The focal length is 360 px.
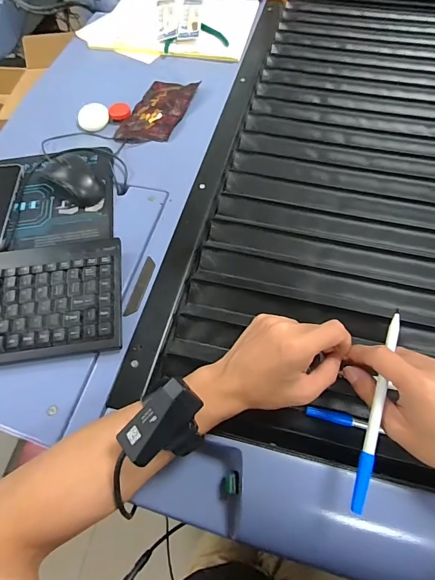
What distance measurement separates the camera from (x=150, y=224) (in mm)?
505

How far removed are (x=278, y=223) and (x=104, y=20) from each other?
65.7 centimetres

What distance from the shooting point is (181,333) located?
1.407ft

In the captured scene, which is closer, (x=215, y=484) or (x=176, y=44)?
(x=215, y=484)

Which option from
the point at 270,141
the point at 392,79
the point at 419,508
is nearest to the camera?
the point at 419,508

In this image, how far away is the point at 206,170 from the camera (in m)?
0.56

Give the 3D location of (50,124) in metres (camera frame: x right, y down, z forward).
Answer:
(-0.300, -0.297, 0.650)

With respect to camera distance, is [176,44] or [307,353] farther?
[176,44]

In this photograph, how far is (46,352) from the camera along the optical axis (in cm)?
39.6

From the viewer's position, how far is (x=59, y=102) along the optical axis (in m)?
0.68

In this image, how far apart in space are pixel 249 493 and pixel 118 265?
0.949ft

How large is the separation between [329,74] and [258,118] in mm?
186

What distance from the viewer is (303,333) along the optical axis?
12.26 inches

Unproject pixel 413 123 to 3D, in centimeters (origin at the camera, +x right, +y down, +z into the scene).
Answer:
(33.3, -28.3, 61.4)

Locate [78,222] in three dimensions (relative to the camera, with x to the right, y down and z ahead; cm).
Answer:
(-19.6, -9.4, 51.0)

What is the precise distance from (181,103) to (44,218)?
0.31m

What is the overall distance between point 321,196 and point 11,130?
54.5 cm

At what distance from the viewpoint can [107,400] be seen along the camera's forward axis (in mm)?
386

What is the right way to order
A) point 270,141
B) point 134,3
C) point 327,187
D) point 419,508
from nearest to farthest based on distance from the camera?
point 419,508 < point 327,187 < point 270,141 < point 134,3

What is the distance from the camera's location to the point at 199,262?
481 mm

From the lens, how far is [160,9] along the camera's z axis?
0.79 m

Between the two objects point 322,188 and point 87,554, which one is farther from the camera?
point 87,554

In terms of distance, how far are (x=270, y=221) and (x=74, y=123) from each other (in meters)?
0.42
